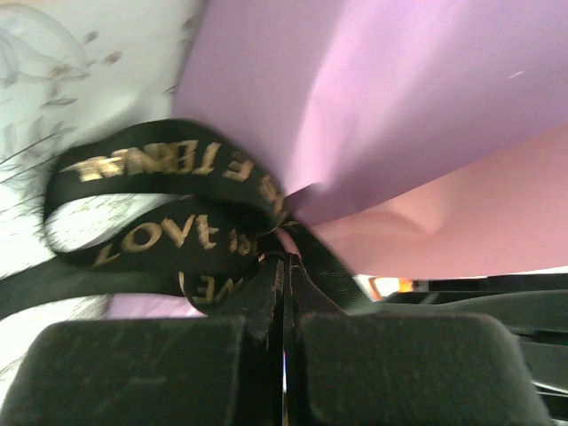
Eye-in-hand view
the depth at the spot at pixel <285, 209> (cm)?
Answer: 14.5 centimeters
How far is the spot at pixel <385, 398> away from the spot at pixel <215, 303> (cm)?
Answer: 11.2 centimeters
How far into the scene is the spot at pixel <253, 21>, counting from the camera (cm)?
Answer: 10.4 centimeters
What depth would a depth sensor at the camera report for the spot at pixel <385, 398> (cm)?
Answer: 2.9 centimeters
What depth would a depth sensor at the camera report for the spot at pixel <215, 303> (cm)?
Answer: 13.4 centimeters
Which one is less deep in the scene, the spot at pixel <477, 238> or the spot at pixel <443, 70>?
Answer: the spot at pixel <443, 70>
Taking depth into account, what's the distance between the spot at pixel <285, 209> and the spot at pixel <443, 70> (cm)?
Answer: 7.6 centimeters
